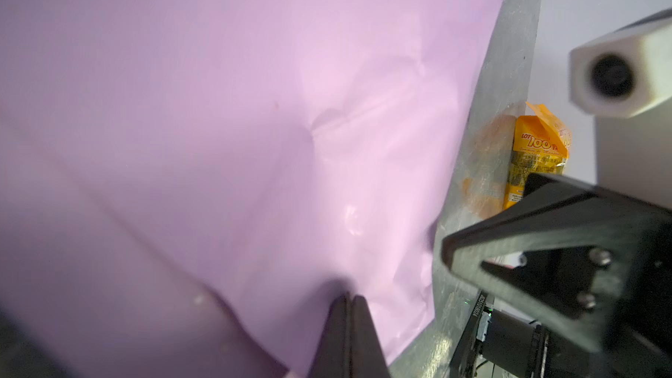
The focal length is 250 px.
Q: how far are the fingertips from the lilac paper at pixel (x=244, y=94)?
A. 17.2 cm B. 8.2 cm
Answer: B
